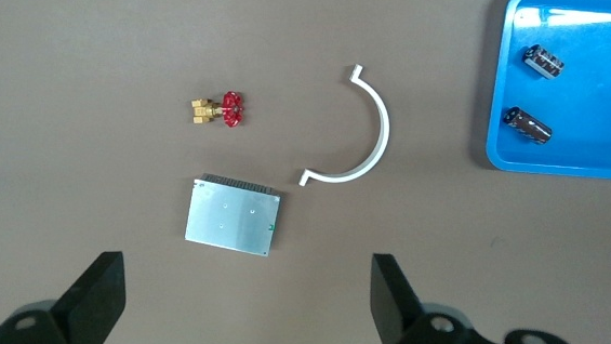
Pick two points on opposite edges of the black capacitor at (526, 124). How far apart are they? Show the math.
Actual span ≈ 6.9 cm
Edges: (507, 112), (549, 140)
Span in pixels = √((549 − 507)² + (140 − 112)²) = 50 px
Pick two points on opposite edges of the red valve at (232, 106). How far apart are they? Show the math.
Actual span ≈ 5.1 cm
Edges: (232, 91), (232, 127)
Span in pixels = 127 − 91 = 36 px
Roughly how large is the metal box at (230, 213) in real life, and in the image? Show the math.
Actual span ≈ 13.0 cm
Edges: (190, 205), (275, 223)
Span in pixels = √((275 − 190)² + (223 − 205)²) = 87 px
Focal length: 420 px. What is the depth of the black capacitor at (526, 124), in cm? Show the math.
Depth = focal length × actual span / span in pixels = 420 × 6.9 / 50 = 58.0 cm
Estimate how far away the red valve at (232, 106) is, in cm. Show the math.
Depth = focal length × actual span / span in pixels = 420 × 5.1 / 36 = 59.5 cm
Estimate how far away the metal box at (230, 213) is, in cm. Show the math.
Depth = focal length × actual span / span in pixels = 420 × 13.0 / 87 = 62.8 cm
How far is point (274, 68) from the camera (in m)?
0.63
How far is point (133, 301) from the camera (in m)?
0.69
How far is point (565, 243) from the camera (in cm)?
64.9
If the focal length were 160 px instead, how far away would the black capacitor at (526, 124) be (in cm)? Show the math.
Depth = focal length × actual span / span in pixels = 160 × 6.9 / 50 = 22.1 cm
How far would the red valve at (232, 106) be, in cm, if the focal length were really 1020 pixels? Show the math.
Depth = focal length × actual span / span in pixels = 1020 × 5.1 / 36 = 144.5 cm
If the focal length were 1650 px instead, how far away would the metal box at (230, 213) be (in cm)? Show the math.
Depth = focal length × actual span / span in pixels = 1650 × 13.0 / 87 = 246.6 cm
